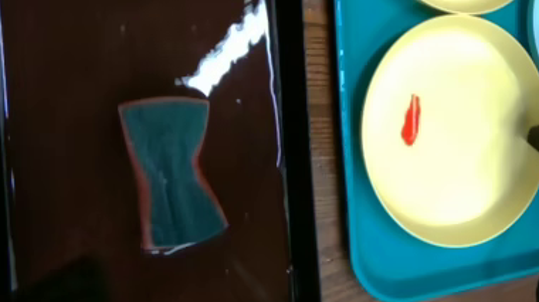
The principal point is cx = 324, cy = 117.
Query: Express the green sponge's location in a fingertip-centered frame whose axes match the camera (x right, y up, z forward). Units: metres.
Result: [-0.096, 0.031, 0.188]
